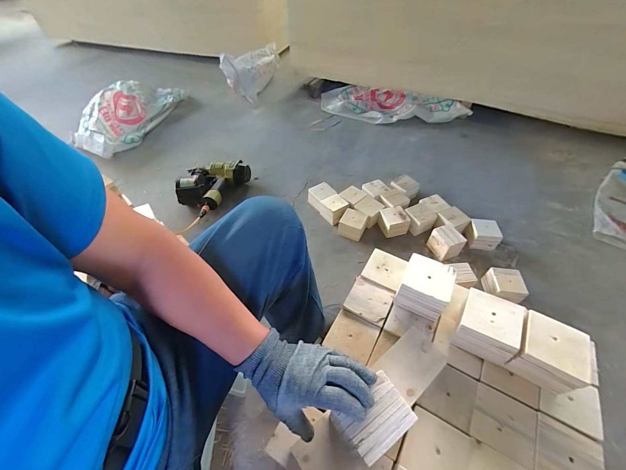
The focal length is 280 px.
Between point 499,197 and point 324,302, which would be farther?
point 499,197

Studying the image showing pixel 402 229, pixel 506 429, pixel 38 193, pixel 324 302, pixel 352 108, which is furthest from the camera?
pixel 352 108

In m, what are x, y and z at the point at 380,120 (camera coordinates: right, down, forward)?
(0.441, -0.745, 1.816)

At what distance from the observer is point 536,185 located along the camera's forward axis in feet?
4.48

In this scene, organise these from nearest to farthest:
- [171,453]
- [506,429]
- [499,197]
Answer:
[171,453] < [506,429] < [499,197]

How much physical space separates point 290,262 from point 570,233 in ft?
4.24

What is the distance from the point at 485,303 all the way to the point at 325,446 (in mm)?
370

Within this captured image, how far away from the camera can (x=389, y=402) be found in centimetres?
38.2

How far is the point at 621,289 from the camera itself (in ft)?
3.19

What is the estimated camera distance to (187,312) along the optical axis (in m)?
0.36

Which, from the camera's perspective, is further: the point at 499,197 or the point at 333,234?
the point at 499,197

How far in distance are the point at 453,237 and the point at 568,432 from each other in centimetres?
64.4

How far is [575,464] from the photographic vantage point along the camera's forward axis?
1.373ft

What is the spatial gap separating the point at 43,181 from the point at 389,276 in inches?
23.09

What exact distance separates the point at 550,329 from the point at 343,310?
0.36 meters

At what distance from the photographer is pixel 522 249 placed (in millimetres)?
1100

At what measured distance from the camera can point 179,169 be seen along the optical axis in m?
1.42

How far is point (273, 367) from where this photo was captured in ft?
1.24

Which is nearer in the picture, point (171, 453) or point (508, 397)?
point (171, 453)

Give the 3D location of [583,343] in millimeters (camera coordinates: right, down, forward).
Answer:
(449, 180, 460)

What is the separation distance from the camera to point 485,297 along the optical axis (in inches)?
20.56

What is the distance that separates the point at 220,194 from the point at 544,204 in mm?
1465

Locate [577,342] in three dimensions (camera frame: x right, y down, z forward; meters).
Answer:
(0.436, 0.177, 0.457)
